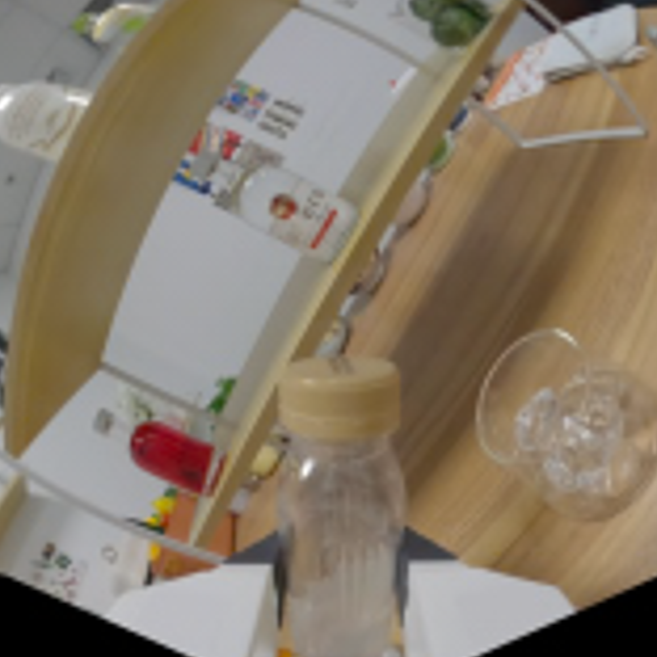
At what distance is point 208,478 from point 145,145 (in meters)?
0.25

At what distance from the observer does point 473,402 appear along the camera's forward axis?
10.95 inches

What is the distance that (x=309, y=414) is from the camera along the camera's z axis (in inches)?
3.49

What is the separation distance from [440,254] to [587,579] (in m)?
0.41

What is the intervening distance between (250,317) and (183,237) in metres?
0.60

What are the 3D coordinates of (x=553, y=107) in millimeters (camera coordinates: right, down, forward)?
(280, -286, 330)

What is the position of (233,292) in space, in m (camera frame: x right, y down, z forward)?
(-0.532, -0.205, 2.019)

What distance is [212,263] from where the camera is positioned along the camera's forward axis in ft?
6.42

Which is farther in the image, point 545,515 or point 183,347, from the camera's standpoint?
point 183,347

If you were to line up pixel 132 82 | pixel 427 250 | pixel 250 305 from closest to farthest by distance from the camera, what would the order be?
pixel 132 82 < pixel 427 250 < pixel 250 305

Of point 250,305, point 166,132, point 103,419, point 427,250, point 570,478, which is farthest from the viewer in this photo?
point 250,305

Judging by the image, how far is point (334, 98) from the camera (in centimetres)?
177.3

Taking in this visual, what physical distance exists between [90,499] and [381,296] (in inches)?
42.93

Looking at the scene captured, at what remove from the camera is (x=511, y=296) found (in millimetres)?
292

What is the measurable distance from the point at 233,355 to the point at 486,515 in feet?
6.65

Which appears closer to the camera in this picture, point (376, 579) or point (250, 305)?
point (376, 579)

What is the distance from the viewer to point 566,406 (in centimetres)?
15.2

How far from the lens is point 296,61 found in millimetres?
1672

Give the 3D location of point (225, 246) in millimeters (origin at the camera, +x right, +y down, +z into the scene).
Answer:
(-567, -457, 1943)

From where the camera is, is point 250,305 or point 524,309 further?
point 250,305

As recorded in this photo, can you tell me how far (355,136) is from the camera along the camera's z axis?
6.086 ft

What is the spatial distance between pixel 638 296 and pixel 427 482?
0.22 metres

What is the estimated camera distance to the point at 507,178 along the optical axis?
1.241 feet
